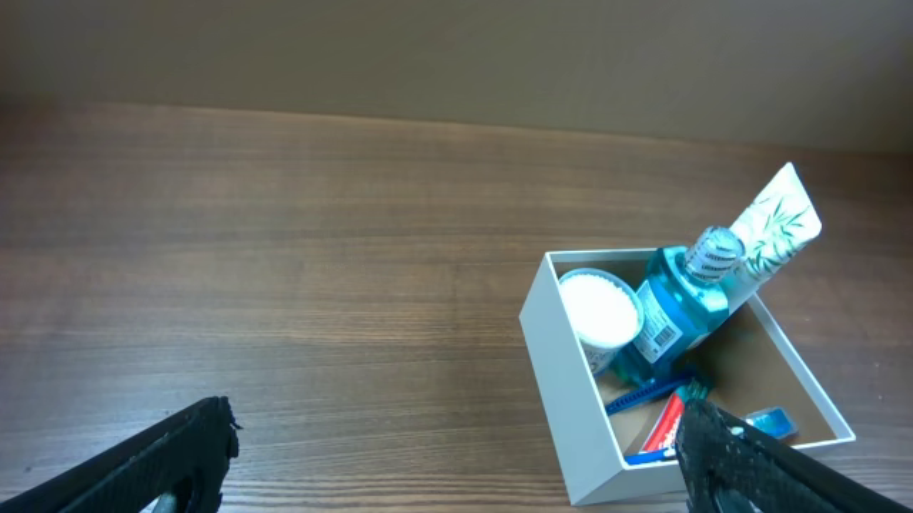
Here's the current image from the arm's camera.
Query: How much more forward travel do the fingers need to be level with the bottle @ 679,292, in centimetres?
Result: 24.7
Query: gripper has to go right for the bottle @ 679,292? (yes/no)
Result: Yes.
